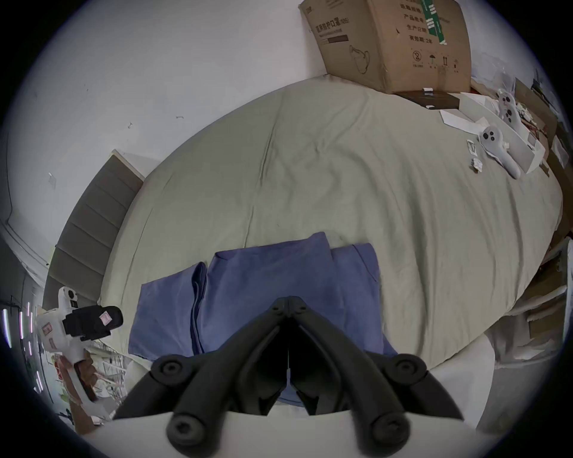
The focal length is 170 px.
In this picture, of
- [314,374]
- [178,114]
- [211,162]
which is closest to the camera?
[314,374]

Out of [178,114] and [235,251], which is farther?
[178,114]

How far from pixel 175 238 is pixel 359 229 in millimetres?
374

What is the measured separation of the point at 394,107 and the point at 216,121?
0.915 meters

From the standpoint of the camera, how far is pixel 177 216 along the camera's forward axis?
38.4 cm

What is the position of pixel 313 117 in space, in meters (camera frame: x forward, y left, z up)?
(0.388, -0.071, 0.300)

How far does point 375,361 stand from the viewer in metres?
0.048

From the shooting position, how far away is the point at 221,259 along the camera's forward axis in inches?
9.24

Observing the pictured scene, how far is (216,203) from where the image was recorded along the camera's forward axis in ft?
1.096

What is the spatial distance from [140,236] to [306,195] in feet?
1.902

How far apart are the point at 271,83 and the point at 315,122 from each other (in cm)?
70.2

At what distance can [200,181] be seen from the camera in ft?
1.395

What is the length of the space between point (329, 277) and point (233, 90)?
3.561 feet

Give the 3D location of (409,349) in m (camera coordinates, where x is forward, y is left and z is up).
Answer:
(0.109, -0.121, -0.119)

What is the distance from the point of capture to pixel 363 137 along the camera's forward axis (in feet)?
0.916

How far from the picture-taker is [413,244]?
16.0cm

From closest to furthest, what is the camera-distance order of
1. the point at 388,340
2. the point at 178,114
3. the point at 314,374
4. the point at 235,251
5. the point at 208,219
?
the point at 314,374, the point at 388,340, the point at 235,251, the point at 208,219, the point at 178,114

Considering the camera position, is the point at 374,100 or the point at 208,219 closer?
the point at 208,219

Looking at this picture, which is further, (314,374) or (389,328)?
(389,328)

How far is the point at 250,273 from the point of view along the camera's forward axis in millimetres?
202

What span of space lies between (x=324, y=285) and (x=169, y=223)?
423 mm

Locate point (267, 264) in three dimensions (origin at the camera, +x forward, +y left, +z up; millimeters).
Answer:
(202, 23, -42)

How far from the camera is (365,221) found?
0.198m
